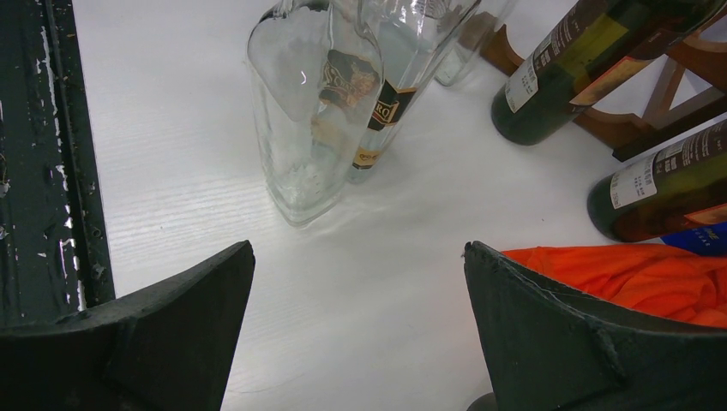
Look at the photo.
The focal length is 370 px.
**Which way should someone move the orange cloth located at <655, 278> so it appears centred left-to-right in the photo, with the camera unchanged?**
left

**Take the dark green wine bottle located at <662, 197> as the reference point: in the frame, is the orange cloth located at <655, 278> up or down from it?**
down

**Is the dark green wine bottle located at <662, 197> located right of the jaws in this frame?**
yes

